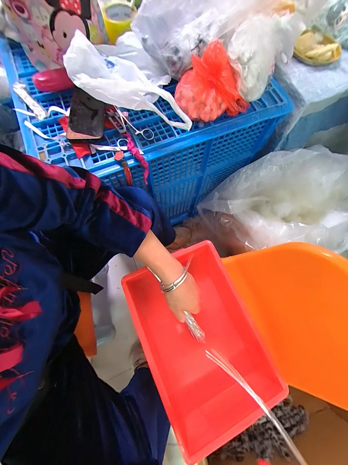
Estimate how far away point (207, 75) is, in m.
0.345
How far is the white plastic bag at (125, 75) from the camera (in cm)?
38.4
